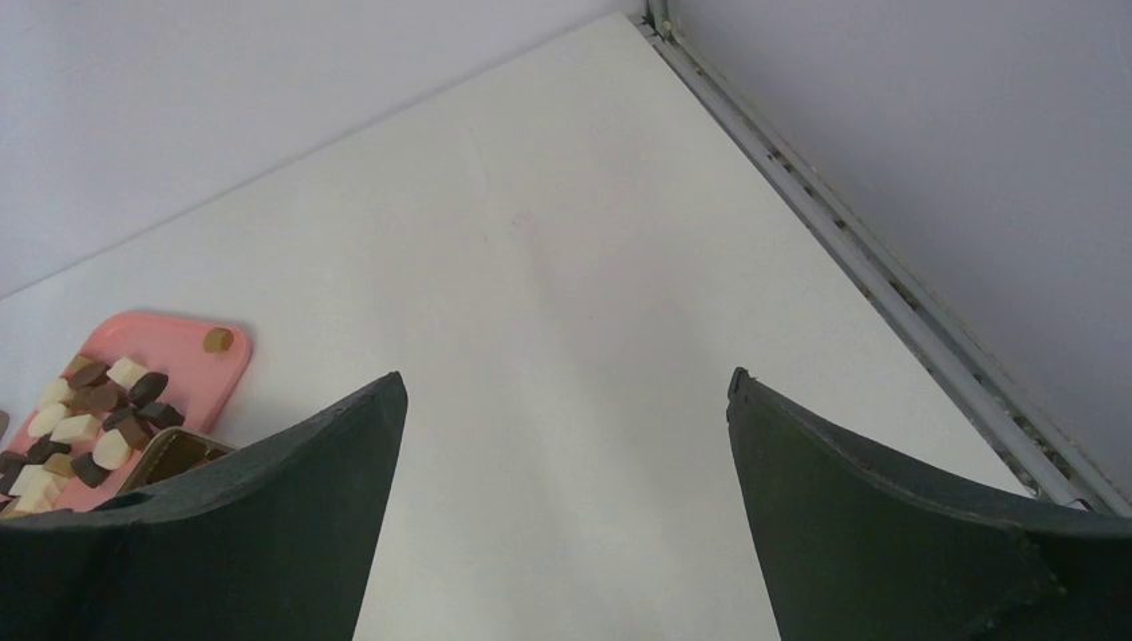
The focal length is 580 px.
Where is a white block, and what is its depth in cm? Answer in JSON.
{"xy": [76, 428], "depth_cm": 52.9}
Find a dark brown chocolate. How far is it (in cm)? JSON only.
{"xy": [151, 383], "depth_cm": 54.1}
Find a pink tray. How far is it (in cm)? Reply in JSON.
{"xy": [155, 339], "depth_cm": 58.4}
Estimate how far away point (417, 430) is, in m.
0.452
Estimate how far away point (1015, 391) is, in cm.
39.8
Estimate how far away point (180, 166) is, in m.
0.656
